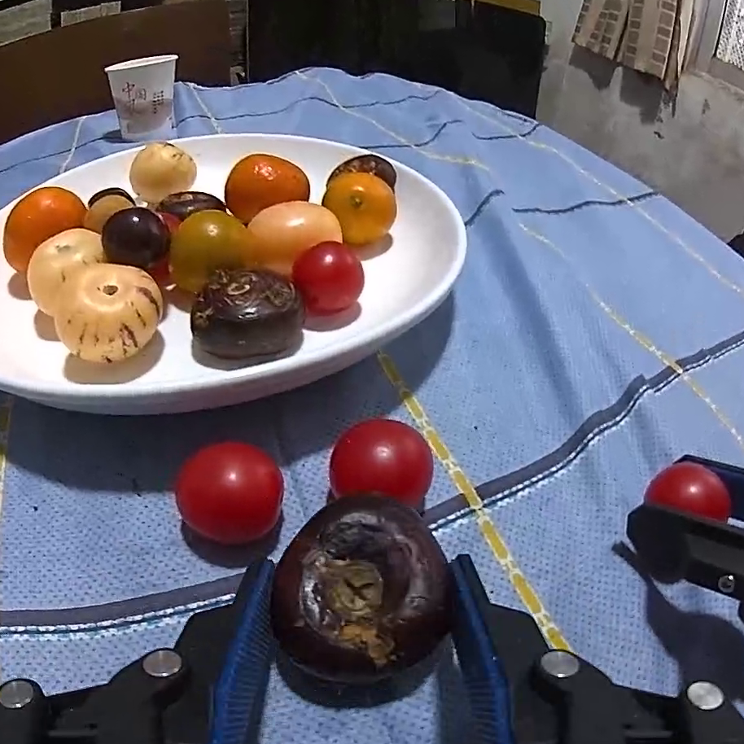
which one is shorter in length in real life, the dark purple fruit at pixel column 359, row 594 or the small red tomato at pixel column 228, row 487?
The small red tomato
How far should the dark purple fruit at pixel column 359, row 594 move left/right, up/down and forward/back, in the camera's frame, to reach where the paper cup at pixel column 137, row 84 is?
8.1in left / 14.5in up / 9.3in forward
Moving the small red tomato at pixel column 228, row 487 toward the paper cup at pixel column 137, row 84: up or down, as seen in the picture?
Up
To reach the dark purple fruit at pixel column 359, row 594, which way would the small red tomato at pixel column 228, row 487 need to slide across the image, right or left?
Right
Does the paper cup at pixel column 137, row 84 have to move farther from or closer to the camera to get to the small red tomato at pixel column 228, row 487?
Closer
